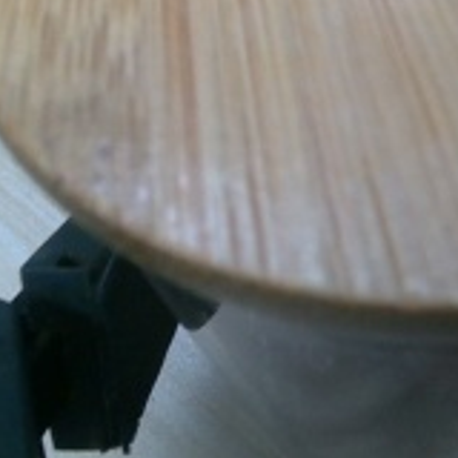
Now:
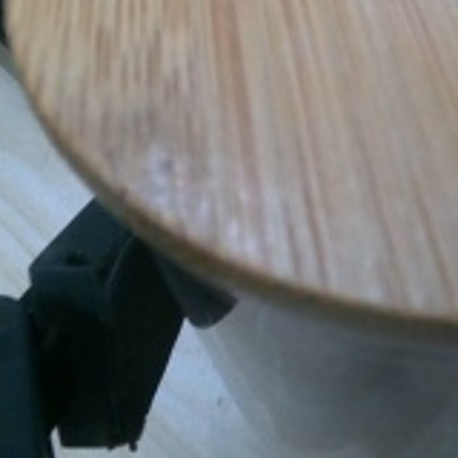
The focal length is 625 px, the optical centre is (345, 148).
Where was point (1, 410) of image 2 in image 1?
on the gripper
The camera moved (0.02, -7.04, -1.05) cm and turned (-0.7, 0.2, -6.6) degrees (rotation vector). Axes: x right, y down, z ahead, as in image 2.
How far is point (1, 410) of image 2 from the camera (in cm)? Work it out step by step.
Match in image 1: it moves with the camera, so can't triangulate
Estimated depth ≈ 5.2 cm
